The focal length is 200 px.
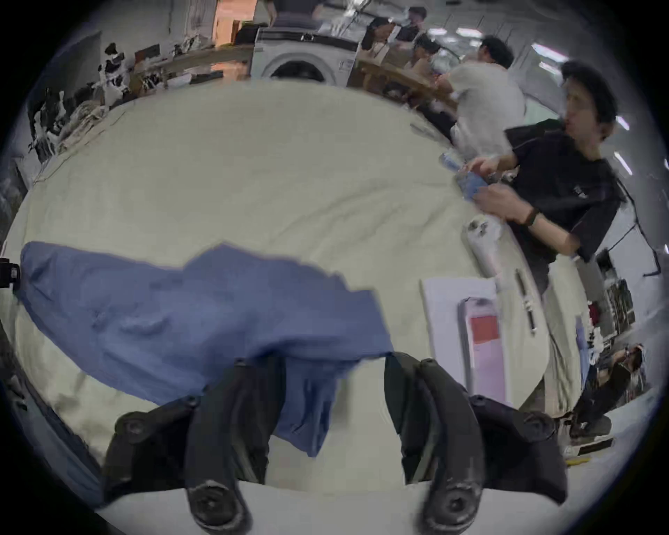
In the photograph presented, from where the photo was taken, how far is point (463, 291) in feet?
0.764

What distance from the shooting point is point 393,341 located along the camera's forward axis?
18.2 cm

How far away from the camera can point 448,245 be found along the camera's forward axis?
272mm

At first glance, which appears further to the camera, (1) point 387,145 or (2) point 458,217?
(1) point 387,145

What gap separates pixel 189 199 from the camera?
190 millimetres

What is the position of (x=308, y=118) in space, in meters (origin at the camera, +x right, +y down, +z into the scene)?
(-0.058, -0.333, 0.358)

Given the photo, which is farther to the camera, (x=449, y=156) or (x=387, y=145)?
(x=449, y=156)

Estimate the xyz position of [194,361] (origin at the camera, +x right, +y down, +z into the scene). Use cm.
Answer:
(-13.8, 9.2, 14.9)

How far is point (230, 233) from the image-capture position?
186mm

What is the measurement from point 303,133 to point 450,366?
1.416 feet

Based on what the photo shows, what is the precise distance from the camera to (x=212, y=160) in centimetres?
22.8

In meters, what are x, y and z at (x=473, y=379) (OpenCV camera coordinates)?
(0.162, 0.131, 0.170)

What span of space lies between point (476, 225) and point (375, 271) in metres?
0.219

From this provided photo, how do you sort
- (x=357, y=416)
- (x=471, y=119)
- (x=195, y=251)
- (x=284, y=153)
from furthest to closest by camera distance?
1. (x=471, y=119)
2. (x=284, y=153)
3. (x=195, y=251)
4. (x=357, y=416)

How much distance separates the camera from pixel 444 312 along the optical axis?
21.0 centimetres

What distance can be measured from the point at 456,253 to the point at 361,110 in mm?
539

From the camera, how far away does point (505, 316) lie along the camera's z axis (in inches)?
9.50

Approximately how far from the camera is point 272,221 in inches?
8.15

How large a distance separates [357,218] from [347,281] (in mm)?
87

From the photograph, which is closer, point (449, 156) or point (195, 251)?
point (195, 251)

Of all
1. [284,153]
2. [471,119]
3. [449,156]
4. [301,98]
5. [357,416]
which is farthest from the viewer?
[471,119]

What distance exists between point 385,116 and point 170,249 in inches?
27.78

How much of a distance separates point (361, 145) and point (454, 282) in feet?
1.009
